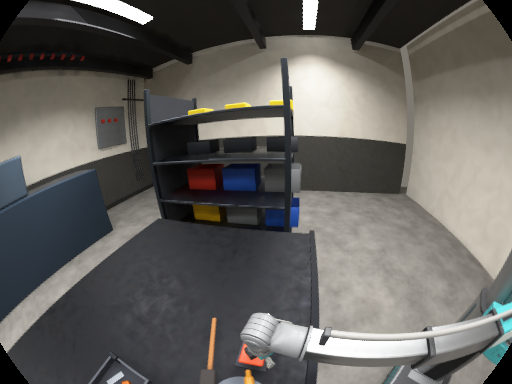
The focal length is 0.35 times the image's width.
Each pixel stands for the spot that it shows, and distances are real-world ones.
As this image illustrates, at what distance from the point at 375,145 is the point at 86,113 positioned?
707.4cm

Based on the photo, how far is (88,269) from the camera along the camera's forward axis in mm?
1605

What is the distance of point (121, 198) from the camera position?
4.079 metres

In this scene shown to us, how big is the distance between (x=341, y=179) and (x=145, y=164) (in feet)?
18.949

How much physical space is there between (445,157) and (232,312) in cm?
426.5

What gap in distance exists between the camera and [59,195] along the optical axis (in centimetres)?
154.9

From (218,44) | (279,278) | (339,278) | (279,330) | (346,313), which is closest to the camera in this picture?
(279,330)

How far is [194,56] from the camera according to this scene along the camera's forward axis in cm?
371.9

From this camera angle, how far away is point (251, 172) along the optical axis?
5.842 ft

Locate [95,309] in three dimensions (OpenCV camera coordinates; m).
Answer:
(-0.729, 0.533, 0.447)

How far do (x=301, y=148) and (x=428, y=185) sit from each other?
3230mm

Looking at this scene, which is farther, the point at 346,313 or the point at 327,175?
the point at 327,175

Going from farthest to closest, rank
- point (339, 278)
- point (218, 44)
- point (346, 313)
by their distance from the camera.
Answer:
point (218, 44) > point (339, 278) > point (346, 313)

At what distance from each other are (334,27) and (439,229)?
461.9cm

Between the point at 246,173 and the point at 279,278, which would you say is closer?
the point at 279,278

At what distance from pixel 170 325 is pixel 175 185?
177.6cm

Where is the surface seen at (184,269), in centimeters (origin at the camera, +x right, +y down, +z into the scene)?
(-36.0, 39.1, 79.5)

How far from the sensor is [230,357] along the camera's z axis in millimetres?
390

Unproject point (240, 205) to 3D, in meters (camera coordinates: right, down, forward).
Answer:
(-0.133, 0.116, 1.525)

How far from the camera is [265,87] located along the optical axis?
371.3 centimetres

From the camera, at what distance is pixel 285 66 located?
1.060 meters

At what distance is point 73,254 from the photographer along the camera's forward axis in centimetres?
171.8

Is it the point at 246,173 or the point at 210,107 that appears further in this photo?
the point at 210,107
